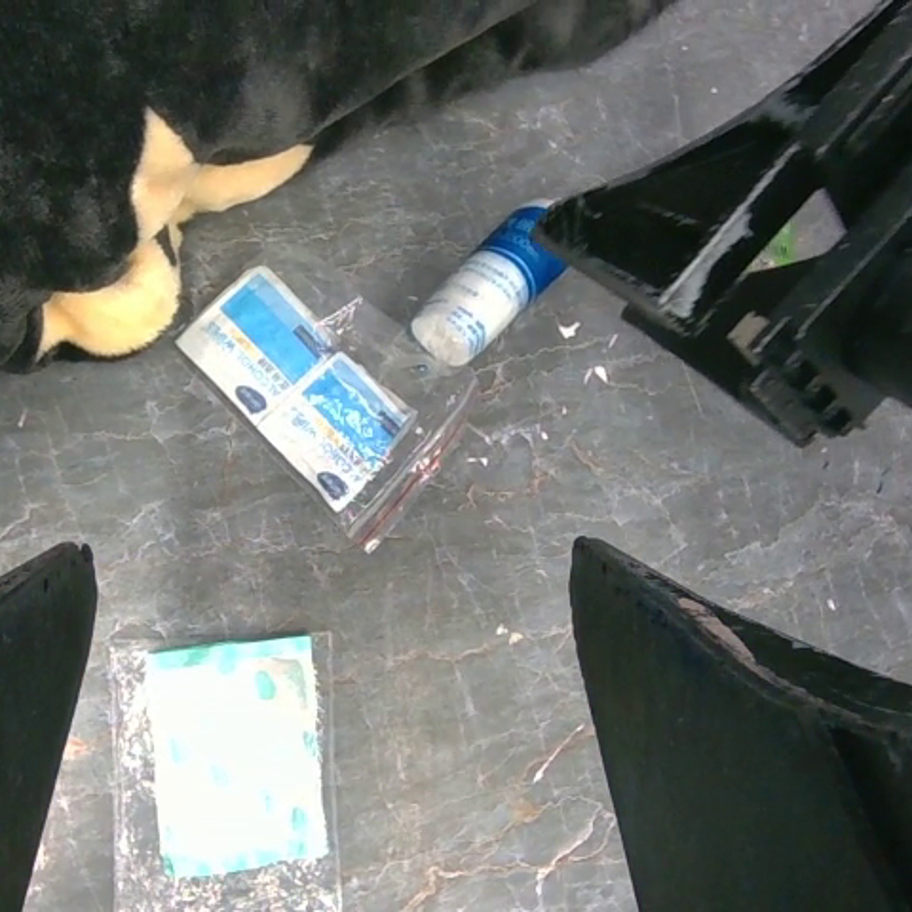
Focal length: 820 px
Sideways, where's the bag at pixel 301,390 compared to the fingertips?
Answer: left 13 mm
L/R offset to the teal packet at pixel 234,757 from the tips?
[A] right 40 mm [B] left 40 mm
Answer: B
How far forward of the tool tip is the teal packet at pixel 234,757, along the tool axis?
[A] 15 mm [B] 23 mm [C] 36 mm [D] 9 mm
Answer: C
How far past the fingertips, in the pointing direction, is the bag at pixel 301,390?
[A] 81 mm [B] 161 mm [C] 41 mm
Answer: B
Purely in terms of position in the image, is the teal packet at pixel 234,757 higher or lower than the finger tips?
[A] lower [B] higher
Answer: A
